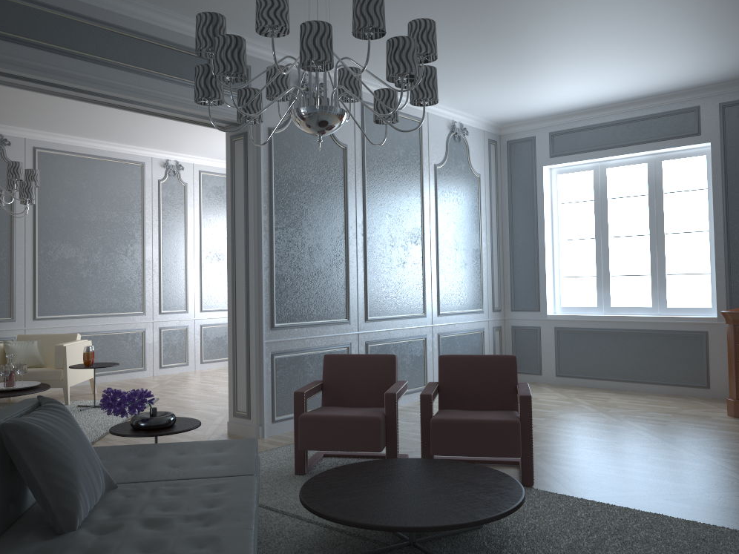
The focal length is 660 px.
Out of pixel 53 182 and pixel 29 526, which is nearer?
pixel 29 526

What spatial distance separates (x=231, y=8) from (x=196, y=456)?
2.71 meters

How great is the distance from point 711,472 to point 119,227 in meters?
6.51

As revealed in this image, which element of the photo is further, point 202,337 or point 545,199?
point 202,337

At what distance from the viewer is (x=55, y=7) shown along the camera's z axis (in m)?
3.55

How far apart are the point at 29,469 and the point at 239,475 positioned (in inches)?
29.4

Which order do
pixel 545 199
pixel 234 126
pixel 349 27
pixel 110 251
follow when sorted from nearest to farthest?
pixel 349 27 → pixel 234 126 → pixel 545 199 → pixel 110 251

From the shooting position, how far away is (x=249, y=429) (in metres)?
4.59

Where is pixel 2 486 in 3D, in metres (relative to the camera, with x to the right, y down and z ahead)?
(-1.03, 0.59, 1.86)

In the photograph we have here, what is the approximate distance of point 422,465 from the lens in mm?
2924

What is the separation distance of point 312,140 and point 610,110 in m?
3.13

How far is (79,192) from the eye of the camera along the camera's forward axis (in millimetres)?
7335

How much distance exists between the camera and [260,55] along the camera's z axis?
4.62 m

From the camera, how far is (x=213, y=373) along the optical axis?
8137 millimetres

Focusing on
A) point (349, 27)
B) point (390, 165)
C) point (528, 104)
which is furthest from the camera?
point (528, 104)

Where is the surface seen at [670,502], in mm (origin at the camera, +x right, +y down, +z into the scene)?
(1404, 1052, 3085)

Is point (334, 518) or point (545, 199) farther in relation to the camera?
point (545, 199)

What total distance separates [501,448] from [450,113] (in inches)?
157

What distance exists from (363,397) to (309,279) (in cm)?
132

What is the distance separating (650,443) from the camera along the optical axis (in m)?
4.22

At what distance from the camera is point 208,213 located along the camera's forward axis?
862 cm

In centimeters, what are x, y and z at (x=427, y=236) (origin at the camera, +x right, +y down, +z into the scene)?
(53, -37, 609)

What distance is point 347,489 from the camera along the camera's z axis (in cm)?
259
